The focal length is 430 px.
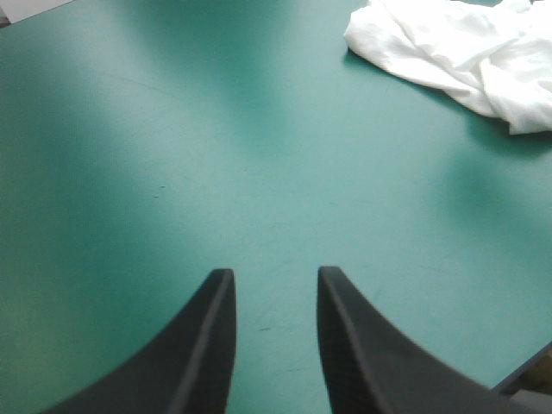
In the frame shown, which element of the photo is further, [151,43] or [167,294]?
[151,43]

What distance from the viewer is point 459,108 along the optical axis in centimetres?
47.0

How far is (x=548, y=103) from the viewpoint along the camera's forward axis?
1.344 feet

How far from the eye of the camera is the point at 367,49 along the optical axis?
52.2 centimetres

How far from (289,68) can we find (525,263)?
335 millimetres

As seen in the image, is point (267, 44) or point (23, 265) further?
point (267, 44)

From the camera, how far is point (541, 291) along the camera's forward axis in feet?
1.131

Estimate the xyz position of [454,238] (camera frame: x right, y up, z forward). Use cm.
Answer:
(16.1, -4.7, 37.9)

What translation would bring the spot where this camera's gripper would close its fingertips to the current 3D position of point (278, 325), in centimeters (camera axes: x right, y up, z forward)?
(0.3, -8.2, 22.6)

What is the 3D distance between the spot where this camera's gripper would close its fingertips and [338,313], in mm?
33

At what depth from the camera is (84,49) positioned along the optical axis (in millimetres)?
600

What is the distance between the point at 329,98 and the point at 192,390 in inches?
18.08

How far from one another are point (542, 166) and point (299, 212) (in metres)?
0.238

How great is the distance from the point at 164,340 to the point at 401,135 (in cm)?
41.4

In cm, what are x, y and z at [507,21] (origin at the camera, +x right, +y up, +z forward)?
(26.1, 18.3, 47.9)

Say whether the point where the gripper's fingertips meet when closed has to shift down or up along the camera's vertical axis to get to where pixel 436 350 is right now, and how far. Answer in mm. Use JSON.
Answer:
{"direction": "down", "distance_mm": 93}

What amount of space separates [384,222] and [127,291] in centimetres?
23.9

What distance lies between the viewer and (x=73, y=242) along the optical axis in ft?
1.353

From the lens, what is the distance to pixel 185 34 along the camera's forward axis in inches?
23.62

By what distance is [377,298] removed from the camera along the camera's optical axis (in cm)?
35.3

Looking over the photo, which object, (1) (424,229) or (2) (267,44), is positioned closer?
(1) (424,229)

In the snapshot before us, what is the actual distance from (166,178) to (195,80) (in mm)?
156

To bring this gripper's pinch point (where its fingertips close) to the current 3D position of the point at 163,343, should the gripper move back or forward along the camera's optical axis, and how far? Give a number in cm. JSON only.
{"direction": "back", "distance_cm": 4.0}

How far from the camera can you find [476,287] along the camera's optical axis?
352 mm

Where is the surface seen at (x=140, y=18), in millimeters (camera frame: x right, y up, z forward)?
(-195, 246, 632)
